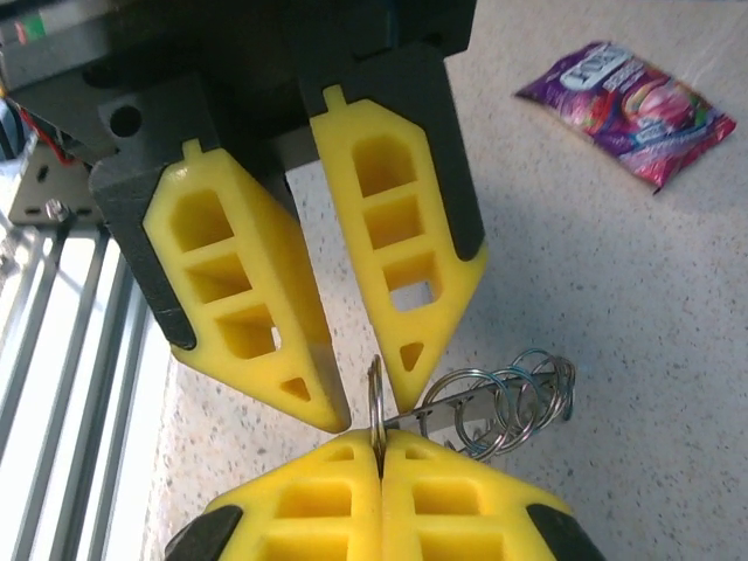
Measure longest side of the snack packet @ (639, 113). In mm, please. Roughly 161 millimetres.
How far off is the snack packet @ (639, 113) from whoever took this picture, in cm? Depth: 39.9 centimetres.
